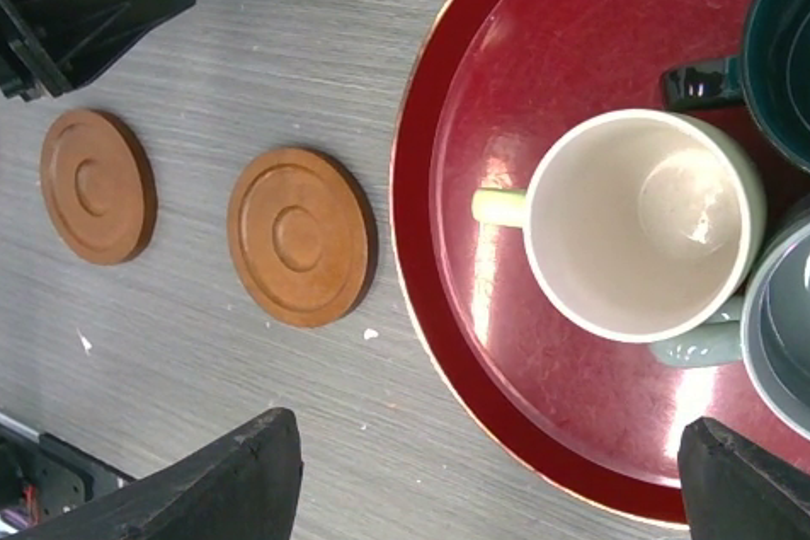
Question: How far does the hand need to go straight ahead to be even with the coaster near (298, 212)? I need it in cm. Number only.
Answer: 26

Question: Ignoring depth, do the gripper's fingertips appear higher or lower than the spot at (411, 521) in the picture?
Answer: higher

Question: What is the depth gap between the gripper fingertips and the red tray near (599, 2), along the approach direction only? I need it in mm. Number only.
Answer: 260

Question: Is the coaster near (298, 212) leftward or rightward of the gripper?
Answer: left

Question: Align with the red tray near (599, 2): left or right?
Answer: right

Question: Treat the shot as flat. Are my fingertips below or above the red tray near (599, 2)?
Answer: below

